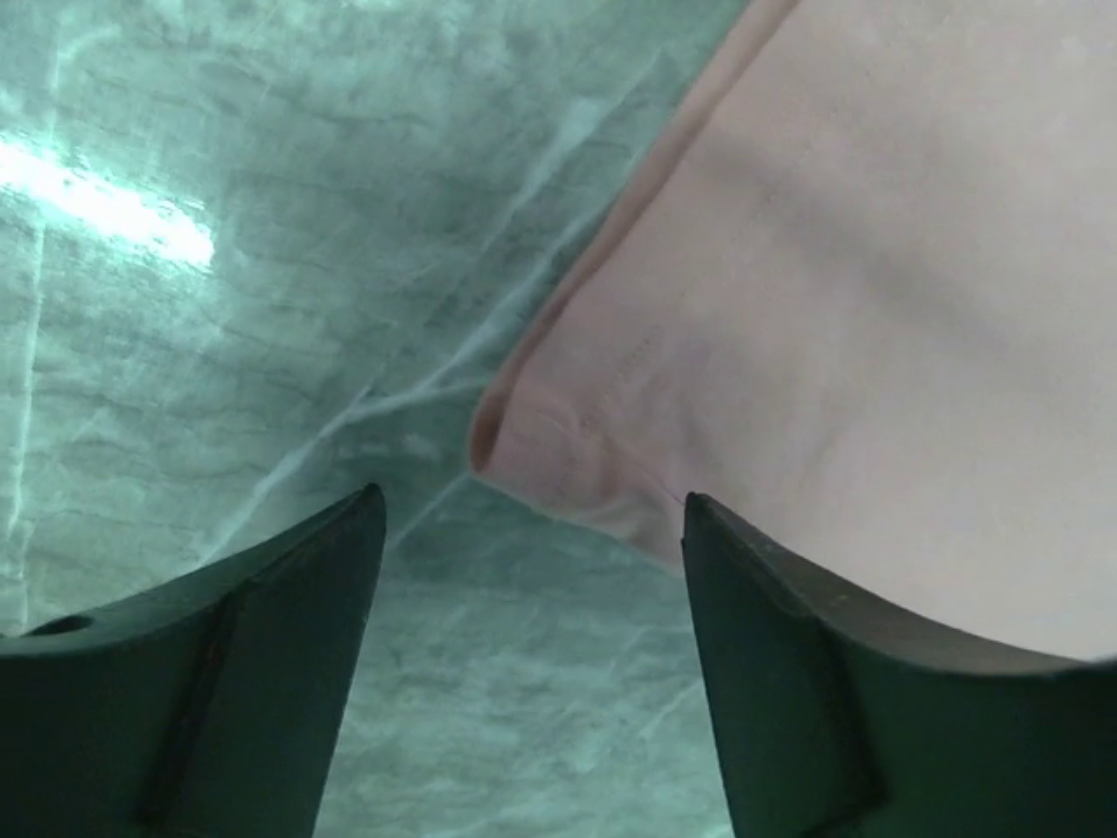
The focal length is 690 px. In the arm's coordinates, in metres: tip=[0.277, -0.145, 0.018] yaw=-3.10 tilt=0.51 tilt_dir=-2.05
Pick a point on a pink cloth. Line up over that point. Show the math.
Pink cloth: at (835, 315)
Going straight down, the gripper lands at: (519, 481)
Offset right in the image ≈ 0.075 m
Offset up in the image ≈ 0.035 m
Image right, in the arm's axes = (cos(yaw), sin(yaw)) = (cos(-3.10), sin(-3.10)) = (-0.999, -0.042)
Image up, in the arm's axes = (-sin(yaw), cos(yaw)) = (0.042, -0.999)
Move = offset right × image right + offset up × image up = 0.075 × (-0.999, -0.042) + 0.035 × (0.042, -0.999) = (-0.073, -0.038) m
New position = tip + move = (0.277, -0.145) + (-0.073, -0.038) = (0.204, -0.183) m
Distance to move = √((-0.073)² + (-0.038)²) = 0.082 m
Lined up to begin with (within 0.02 m)? 0.082 ≥ 0.02, so no
